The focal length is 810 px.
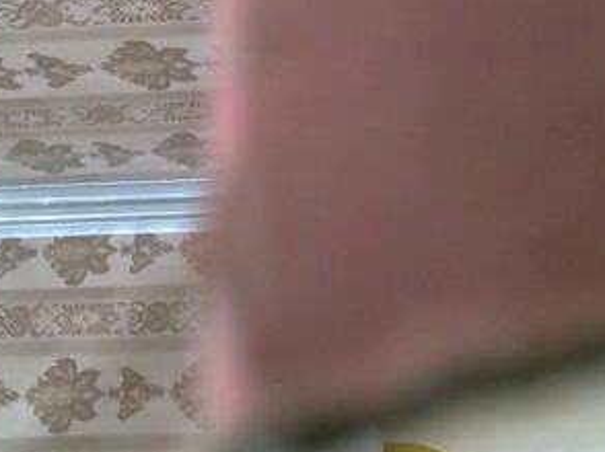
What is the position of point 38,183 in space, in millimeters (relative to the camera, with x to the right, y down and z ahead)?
(-256, -42, 805)

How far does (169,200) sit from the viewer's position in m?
0.80

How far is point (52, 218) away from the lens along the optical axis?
0.82 meters

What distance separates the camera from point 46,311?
2.629ft

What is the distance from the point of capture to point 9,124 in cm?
69.6

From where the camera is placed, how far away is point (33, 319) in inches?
31.51

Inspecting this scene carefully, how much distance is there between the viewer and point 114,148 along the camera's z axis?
2.418 feet

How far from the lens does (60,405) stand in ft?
2.52

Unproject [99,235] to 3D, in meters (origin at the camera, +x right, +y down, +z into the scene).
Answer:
(-0.201, 0.008, 0.823)

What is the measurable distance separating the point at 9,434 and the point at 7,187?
234 mm

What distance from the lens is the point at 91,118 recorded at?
68.3 centimetres

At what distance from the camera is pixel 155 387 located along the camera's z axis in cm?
76.4

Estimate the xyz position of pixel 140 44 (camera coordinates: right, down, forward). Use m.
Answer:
(-0.114, -0.130, 0.579)
